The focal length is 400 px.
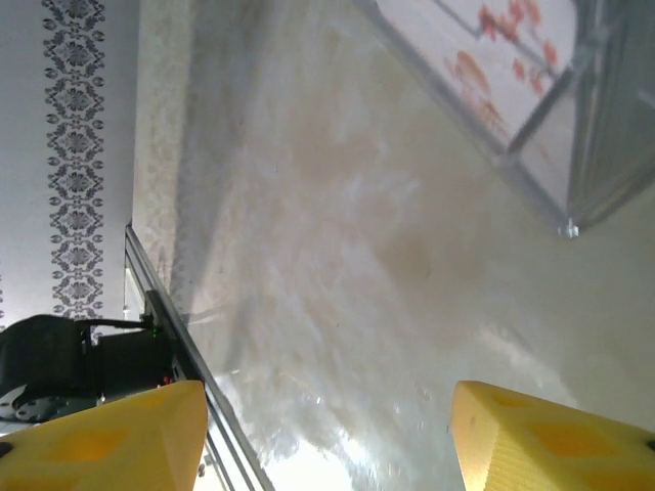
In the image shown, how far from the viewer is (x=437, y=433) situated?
131 millimetres

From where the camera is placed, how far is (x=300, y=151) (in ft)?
0.645

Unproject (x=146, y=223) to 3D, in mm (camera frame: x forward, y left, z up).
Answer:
(512, 231, 34)

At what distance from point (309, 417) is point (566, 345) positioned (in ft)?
0.441

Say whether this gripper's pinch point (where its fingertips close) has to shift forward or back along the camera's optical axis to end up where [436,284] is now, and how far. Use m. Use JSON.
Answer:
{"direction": "forward", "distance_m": 0.036}

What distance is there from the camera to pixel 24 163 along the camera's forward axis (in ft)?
1.828

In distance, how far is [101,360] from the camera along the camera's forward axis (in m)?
0.366

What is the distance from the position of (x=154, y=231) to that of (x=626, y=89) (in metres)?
0.478

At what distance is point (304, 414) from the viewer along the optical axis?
0.201 metres

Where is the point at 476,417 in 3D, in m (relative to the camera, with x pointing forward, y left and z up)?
(0.080, -0.030, -0.034)

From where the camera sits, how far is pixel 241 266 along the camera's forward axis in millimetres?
262

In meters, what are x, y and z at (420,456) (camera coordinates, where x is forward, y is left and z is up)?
(0.138, -0.032, -0.071)

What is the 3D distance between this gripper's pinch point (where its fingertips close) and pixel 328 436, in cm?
10.4

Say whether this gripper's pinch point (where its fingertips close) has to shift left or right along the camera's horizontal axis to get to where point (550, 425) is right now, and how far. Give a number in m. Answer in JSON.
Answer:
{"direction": "right", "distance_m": 0.039}

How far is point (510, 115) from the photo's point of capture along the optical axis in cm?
10.7

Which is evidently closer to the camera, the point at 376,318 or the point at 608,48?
the point at 608,48

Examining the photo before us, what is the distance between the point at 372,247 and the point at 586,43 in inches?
3.52

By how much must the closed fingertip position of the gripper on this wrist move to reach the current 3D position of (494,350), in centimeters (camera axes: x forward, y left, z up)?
(2.0, -4.6, 0.7)

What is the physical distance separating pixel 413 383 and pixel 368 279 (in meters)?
0.041

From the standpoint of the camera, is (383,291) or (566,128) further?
(383,291)

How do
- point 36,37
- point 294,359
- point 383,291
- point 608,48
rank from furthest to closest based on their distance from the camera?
point 36,37, point 294,359, point 383,291, point 608,48

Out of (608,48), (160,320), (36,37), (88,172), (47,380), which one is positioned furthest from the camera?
(88,172)

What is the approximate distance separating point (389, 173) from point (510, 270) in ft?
0.186

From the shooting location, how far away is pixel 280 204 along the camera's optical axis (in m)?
0.214

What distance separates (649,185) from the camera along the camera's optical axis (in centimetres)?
8.2

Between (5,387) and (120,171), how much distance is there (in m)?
0.396

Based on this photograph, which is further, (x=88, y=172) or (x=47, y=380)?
(x=88, y=172)
